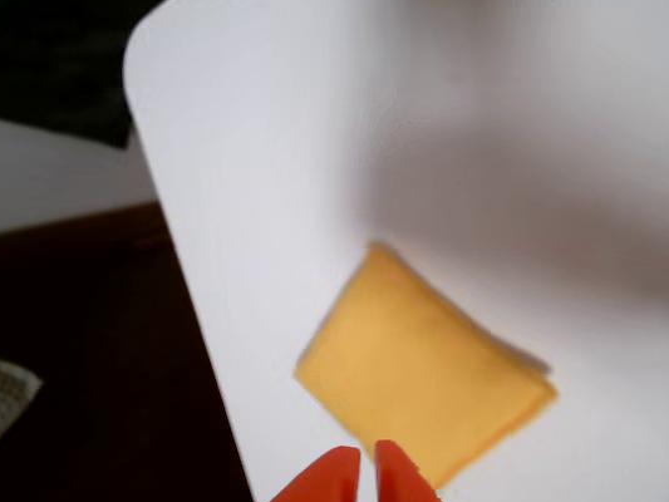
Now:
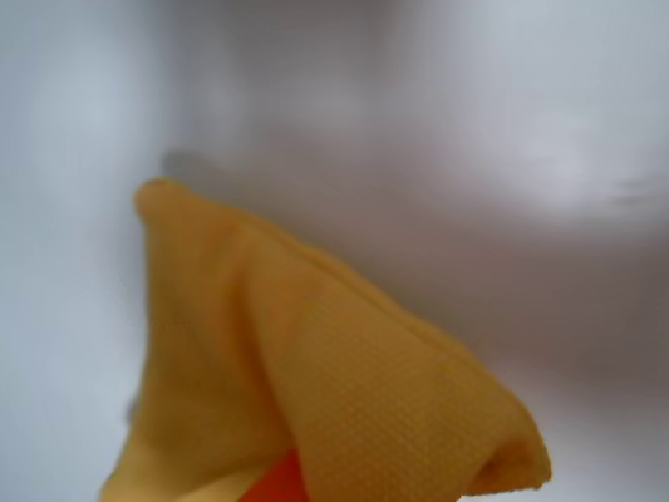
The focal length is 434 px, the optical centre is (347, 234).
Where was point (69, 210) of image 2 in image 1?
[318, 247]
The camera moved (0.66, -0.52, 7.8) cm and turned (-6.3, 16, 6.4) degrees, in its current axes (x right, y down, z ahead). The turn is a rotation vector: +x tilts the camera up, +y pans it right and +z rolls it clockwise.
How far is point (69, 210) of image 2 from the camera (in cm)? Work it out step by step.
In image 1: (318, 247)
Lens distortion: small
Corrected for the turn = (318, 247) rotated by (6.3, -16, -6.4) degrees = (189, 209)
Shift in x = 189 - 69 = 120 px
Pixels from centre = 189 - 347 = -158 px
Depth = (focal length * move right - pixels from centre * move ahead) / shift = (434 * 0.66 - (-158) * 7.8) / 120 = (286.44 - (-1232.4)) / 120 = 1518.84 / 120 = 12.7 cm
